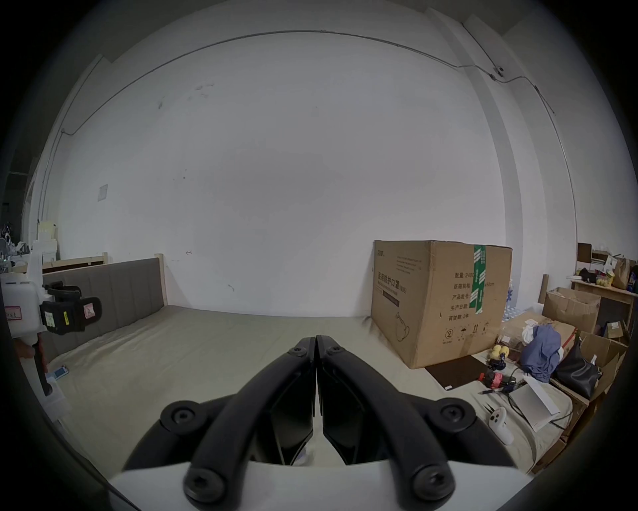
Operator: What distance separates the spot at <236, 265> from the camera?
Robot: ~114.5 centimeters
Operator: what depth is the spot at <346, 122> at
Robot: ~110.0 centimeters
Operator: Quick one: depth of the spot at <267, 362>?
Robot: ~65.3 centimeters
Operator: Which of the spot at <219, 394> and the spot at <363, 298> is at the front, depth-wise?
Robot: the spot at <219, 394>
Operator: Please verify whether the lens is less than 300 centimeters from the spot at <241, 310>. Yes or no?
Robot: yes
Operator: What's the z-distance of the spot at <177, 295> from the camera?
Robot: ~113.2 centimeters
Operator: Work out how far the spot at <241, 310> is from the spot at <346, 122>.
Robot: ~148.2 centimeters
